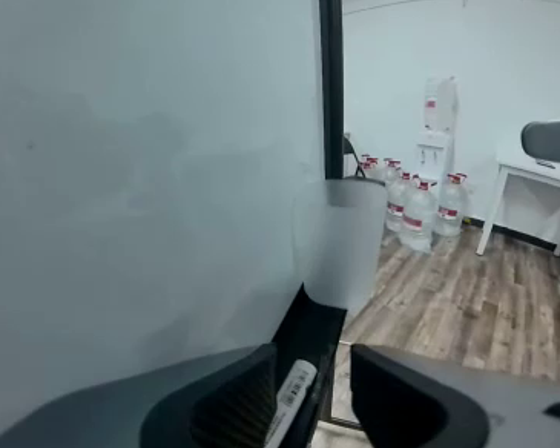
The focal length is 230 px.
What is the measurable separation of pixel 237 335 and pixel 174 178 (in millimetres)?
99

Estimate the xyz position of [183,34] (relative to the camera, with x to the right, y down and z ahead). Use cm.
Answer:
(-3.8, -7.0, 7.1)

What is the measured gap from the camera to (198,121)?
8.9cm

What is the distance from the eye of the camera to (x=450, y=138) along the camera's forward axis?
66.18 inches

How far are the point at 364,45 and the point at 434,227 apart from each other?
2116mm

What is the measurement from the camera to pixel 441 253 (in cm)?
157.4

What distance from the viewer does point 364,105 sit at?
2379 millimetres

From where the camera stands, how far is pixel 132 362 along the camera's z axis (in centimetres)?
7.2

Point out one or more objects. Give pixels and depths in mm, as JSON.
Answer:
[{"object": "black whiteboard marker", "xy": [293, 393], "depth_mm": 132}]

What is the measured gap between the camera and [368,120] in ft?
7.90

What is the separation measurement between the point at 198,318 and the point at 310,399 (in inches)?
3.85

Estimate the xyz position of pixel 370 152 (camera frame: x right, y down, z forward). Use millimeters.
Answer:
(1051, -857, 2538)

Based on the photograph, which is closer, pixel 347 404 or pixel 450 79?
pixel 347 404

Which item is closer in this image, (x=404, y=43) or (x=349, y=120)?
(x=404, y=43)

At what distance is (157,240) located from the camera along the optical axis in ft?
0.27

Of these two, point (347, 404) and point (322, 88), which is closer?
point (322, 88)

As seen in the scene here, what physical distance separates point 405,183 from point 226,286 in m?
1.98

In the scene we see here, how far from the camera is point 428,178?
185.4 cm
